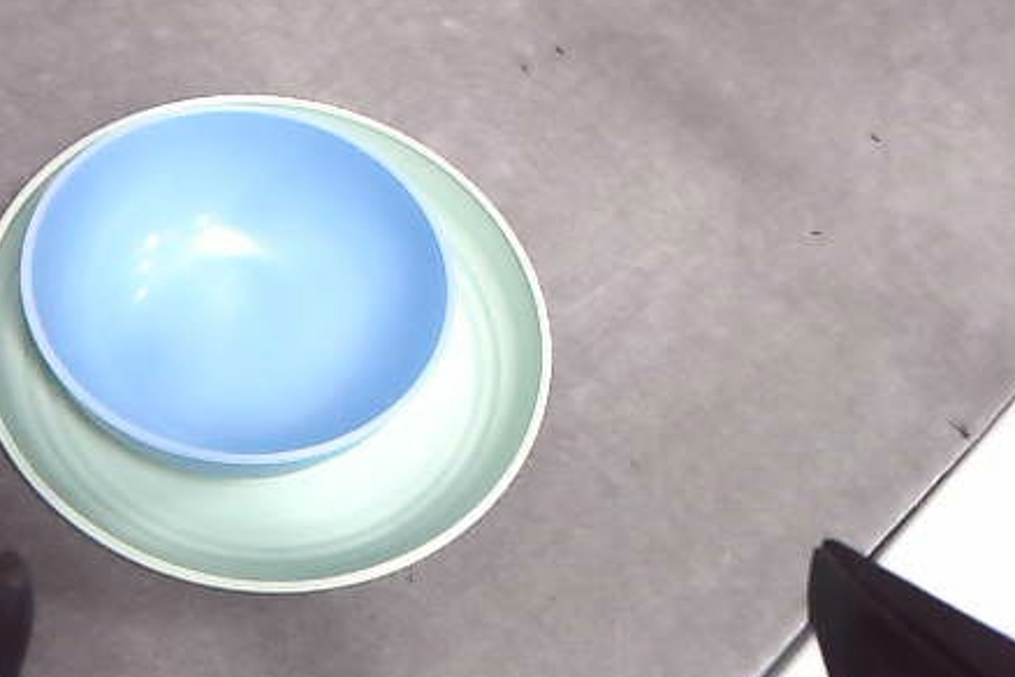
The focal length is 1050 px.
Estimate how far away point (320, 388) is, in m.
0.38
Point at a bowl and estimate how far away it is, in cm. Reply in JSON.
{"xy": [235, 284], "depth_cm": 40.0}
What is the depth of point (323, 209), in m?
0.40
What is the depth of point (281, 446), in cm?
35.9
